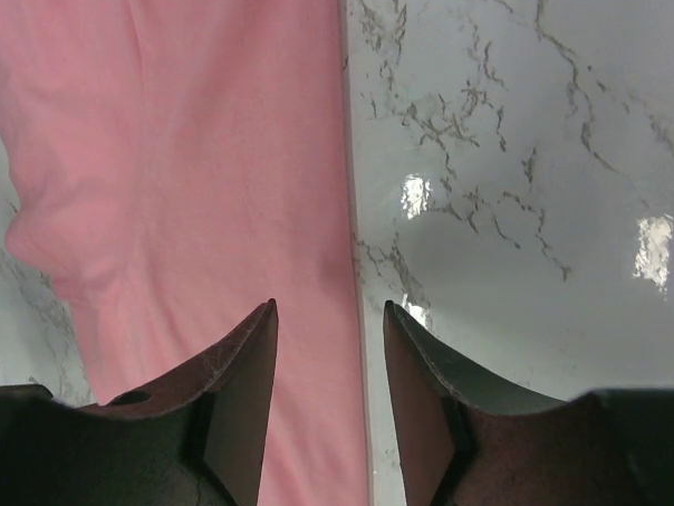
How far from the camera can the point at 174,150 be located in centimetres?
19.5

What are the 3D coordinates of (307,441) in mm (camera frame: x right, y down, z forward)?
(-14, 90, 208)

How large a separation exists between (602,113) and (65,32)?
231mm

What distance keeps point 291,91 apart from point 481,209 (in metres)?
0.080

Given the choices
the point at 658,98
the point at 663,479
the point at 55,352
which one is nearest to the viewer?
the point at 663,479

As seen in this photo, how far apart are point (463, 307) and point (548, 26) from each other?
0.088 meters

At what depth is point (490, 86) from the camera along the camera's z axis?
0.417 feet

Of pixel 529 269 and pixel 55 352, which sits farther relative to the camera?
pixel 55 352

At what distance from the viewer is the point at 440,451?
0.233 ft

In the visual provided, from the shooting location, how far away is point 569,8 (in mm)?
113

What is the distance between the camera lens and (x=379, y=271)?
6.41 inches

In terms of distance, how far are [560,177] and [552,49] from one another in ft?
0.113

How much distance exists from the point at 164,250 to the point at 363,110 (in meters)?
0.122

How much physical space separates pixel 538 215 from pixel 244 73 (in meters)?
0.117

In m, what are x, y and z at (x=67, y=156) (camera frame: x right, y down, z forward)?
(-0.143, -0.051, 0.228)

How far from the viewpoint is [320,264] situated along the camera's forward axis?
0.572 feet

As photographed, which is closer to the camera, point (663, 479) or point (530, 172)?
point (663, 479)

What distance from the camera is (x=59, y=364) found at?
1.029 feet

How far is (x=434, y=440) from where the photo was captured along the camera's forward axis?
0.075 metres

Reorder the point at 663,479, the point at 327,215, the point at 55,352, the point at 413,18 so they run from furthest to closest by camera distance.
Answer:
the point at 55,352 → the point at 327,215 → the point at 413,18 → the point at 663,479

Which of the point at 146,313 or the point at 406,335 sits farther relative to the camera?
the point at 146,313

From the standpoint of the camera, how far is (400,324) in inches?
4.76

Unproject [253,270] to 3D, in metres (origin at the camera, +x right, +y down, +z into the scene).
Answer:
(-0.037, 0.008, 0.193)
